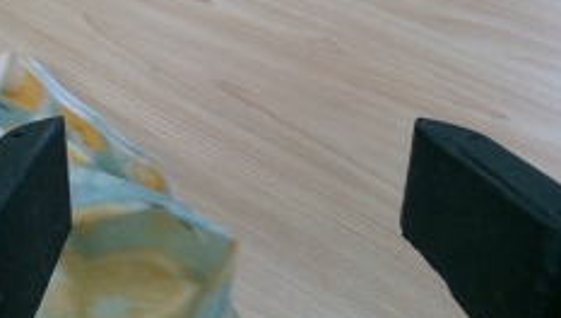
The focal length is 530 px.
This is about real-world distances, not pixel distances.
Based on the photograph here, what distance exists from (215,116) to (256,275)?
0.275 ft

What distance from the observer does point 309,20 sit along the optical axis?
314 mm

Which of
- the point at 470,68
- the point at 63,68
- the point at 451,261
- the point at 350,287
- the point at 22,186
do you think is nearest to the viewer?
the point at 22,186

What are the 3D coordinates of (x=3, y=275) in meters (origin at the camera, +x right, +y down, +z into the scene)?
(-0.037, 0.016, 0.067)

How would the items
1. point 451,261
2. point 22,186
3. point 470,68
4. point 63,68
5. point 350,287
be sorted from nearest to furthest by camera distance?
point 22,186 → point 451,261 → point 350,287 → point 63,68 → point 470,68

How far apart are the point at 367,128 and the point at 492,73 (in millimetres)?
89

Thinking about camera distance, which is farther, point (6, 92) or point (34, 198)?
point (6, 92)

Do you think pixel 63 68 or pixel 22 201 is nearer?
pixel 22 201

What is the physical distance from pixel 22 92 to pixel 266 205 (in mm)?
130

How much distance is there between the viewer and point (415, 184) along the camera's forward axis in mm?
103

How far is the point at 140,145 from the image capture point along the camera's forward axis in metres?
0.25

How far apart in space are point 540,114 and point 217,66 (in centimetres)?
17.3

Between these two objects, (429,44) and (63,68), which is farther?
(429,44)

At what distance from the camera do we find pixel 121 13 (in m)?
0.29

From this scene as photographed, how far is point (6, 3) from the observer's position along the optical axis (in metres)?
0.28

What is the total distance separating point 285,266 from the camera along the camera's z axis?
0.758ft

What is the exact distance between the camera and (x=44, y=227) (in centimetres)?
8.3

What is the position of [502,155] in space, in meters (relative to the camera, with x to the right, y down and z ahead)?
(0.034, -0.001, 0.090)

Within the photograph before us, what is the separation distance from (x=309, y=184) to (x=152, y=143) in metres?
0.08

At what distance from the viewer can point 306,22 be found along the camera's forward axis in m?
0.31

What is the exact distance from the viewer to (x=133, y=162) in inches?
9.28

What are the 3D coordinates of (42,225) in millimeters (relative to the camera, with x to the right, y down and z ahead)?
(-39, 11, 82)

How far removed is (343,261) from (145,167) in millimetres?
97
